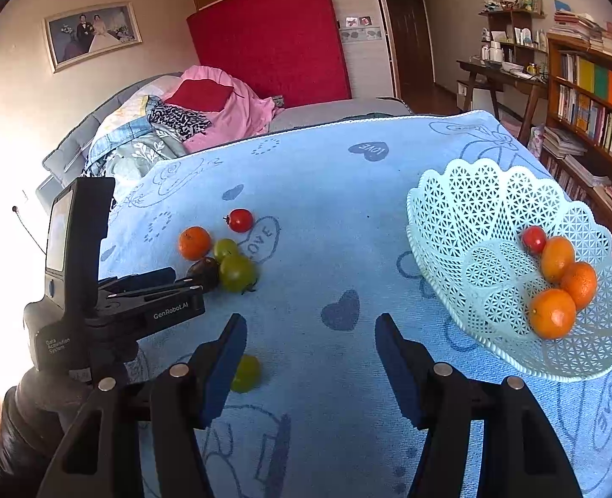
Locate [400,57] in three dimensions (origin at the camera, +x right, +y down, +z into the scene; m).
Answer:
(1.813, -3.699, 3.794)

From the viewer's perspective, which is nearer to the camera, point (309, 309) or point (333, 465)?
point (333, 465)

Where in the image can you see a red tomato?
(533, 238)

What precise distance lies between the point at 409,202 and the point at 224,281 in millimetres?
170

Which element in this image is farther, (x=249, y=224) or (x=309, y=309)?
(x=249, y=224)

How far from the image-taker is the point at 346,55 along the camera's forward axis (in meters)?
2.521

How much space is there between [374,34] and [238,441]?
11.990 ft

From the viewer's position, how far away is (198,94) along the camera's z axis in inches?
59.42

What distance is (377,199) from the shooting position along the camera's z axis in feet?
0.945

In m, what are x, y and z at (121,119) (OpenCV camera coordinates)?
(-0.990, -0.698, 1.013)

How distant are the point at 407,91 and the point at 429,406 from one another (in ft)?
15.678

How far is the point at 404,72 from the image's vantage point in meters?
3.967

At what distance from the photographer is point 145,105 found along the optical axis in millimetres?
1194

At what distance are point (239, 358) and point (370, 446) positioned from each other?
106 mm

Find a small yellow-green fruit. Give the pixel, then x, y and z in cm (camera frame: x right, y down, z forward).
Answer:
(247,373), at (-4.1, 8.5, 16.2)

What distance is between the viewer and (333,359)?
0.177 meters

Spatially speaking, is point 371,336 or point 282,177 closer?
point 371,336

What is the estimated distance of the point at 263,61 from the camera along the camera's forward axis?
8.140 ft

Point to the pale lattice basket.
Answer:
[473, 212]

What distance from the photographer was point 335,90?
2.622 m
